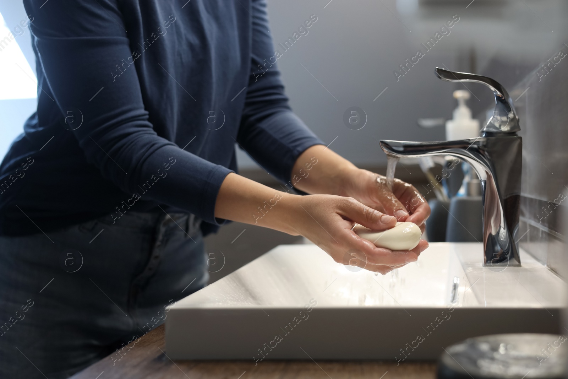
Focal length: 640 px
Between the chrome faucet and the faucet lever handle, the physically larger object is the chrome faucet.
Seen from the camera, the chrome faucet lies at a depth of 57.2 cm.
